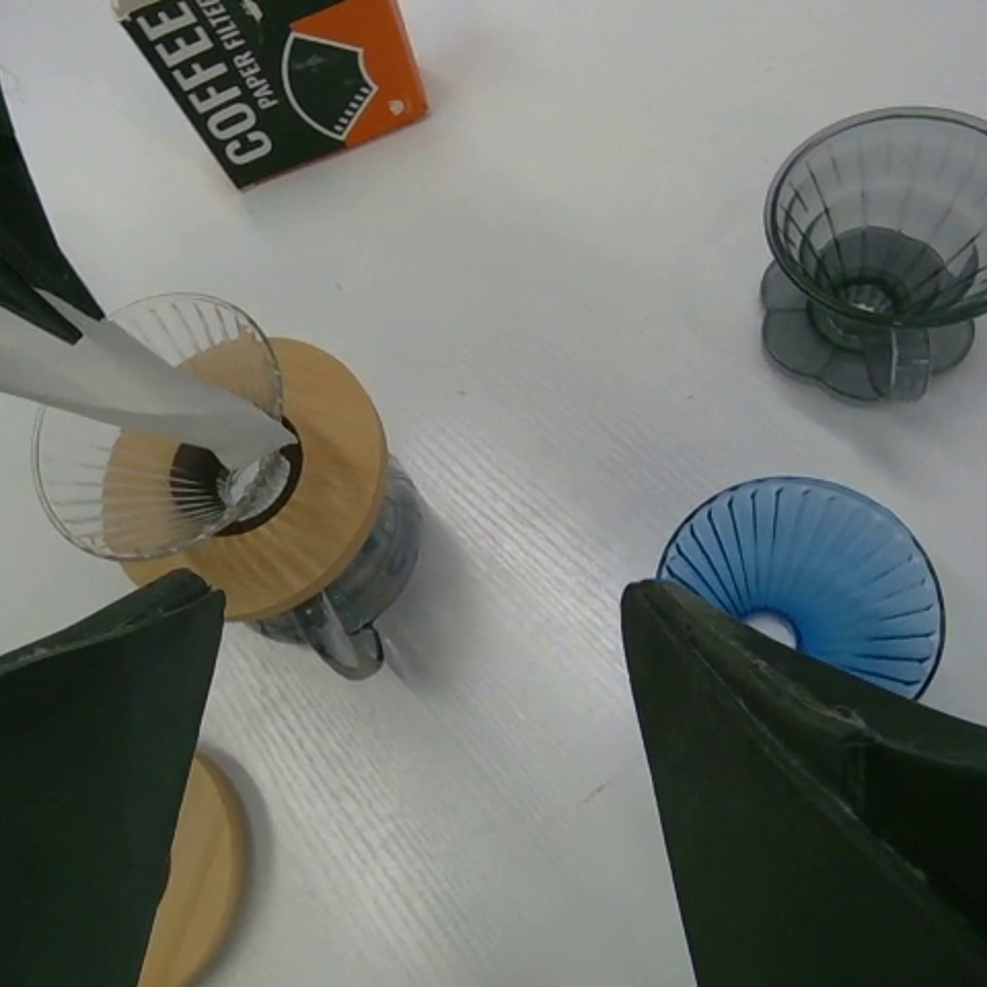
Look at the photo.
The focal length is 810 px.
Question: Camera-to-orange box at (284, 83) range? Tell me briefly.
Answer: Roughly 45.7 cm.

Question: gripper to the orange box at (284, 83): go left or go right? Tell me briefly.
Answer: Going by the photo, left.

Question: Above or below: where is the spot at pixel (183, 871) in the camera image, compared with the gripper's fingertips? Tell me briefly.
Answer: In the camera image, the spot at pixel (183, 871) is below the gripper's fingertips.

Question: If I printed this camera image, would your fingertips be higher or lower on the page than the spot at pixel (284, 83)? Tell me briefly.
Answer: In the camera image, the fingertips appear lower than the spot at pixel (284, 83).

